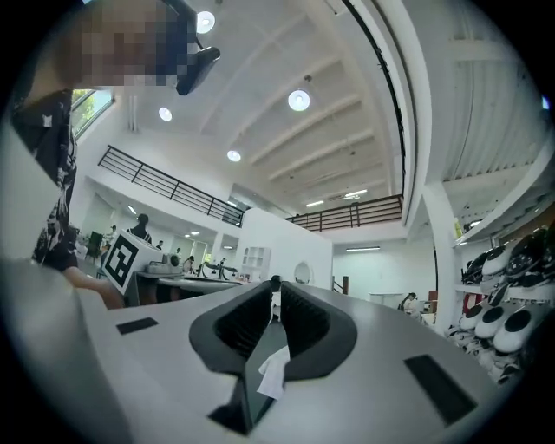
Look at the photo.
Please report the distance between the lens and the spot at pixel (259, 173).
roughly 7004 mm
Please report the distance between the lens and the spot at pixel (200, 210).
roughly 4756 mm
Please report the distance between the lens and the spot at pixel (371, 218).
roughly 3743 mm
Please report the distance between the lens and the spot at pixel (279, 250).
roughly 3755 mm
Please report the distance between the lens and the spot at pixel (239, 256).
roughly 4919 mm
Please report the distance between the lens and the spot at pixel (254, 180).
roughly 6758 mm
